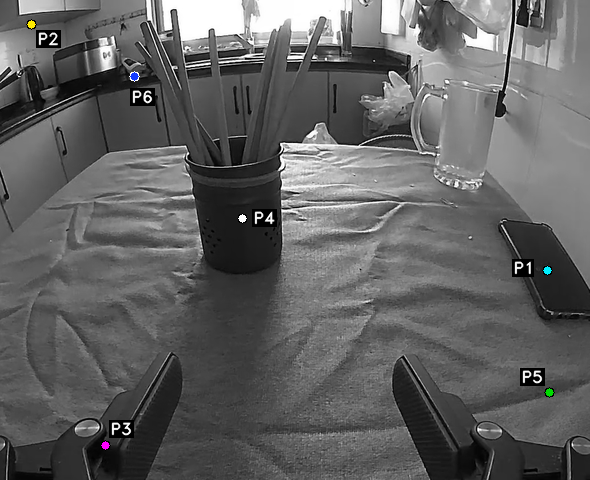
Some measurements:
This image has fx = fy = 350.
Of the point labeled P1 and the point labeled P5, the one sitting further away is the point labeled P1.
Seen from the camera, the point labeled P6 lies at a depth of 1.54 meters.
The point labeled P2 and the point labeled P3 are 2.25 meters apart.
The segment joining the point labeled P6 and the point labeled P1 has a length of 1.87 meters.
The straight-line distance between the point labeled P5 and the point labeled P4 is 0.28 meters.
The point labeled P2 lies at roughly 1.26 meters from the camera.
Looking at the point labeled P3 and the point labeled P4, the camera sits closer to the point labeled P3.
